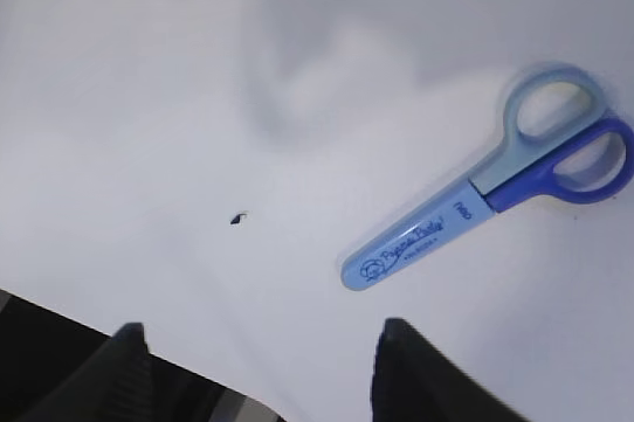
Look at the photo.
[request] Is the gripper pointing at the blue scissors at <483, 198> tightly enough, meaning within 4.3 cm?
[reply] no
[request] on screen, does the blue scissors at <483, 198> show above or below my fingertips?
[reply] above
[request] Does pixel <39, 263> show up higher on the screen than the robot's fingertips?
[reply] yes
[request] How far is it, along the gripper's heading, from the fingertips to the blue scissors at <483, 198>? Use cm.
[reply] 10.4 cm
